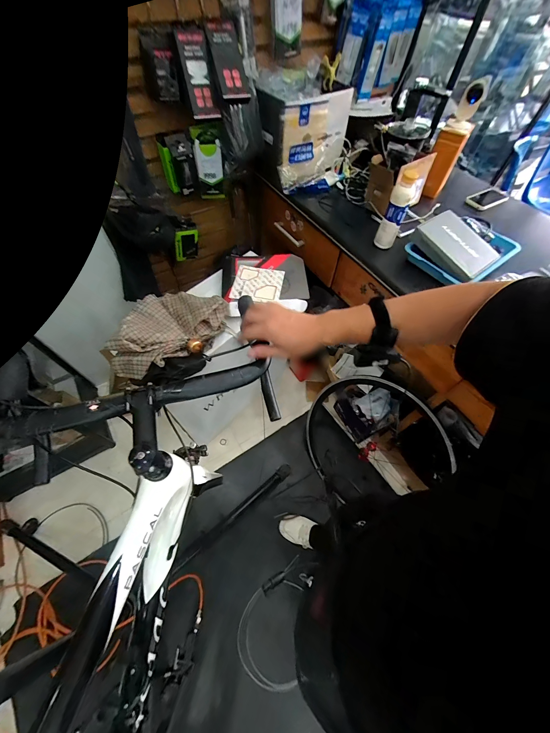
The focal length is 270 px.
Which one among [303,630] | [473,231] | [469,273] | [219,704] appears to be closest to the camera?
[303,630]

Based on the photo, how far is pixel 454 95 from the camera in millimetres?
1763

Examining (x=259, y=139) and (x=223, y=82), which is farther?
(x=259, y=139)

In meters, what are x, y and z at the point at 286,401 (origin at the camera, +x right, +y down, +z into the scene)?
(0.066, 0.205, 1.561)

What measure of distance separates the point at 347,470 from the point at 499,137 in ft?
8.010

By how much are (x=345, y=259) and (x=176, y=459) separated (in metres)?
0.843

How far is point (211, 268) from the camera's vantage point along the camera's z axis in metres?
1.516

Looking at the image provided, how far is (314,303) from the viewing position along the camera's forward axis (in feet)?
4.183

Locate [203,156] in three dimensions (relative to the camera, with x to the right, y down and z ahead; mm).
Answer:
(-273, -806, 1031)

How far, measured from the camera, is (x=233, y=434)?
145.9 centimetres

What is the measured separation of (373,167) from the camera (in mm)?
902

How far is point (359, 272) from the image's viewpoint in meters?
0.930

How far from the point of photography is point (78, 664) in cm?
35.4

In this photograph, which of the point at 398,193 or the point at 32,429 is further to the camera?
the point at 398,193

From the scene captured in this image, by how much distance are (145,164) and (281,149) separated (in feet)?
1.664

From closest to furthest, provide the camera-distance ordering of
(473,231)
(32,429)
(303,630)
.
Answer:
(303,630) → (32,429) → (473,231)

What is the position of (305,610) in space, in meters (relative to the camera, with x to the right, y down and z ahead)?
(0.042, 0.337, 0.370)

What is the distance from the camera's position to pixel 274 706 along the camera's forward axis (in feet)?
3.382

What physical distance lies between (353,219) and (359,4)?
70.3cm

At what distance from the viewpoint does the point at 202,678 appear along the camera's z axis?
3.294ft

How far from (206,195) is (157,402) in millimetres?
1050

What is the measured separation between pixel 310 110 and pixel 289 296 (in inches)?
25.13

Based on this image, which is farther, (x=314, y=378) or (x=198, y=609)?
(x=314, y=378)
